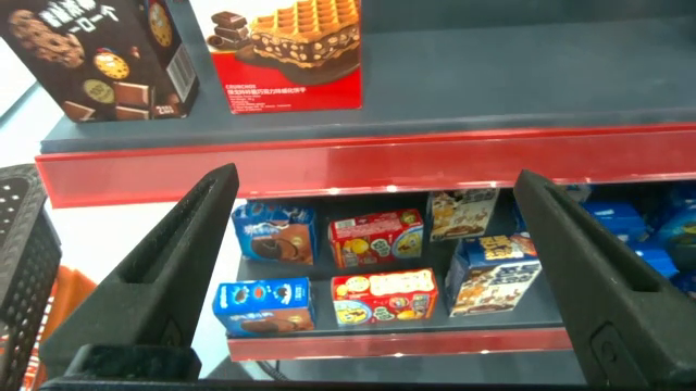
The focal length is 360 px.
Would lifting the red shelf lip straight up in the picture leave it on the left side of the image?
No.
After a pan to centre the red shelf lip that goes twice as far as needed, on which side of centre does the red shelf lip end up, left or right?
Left.
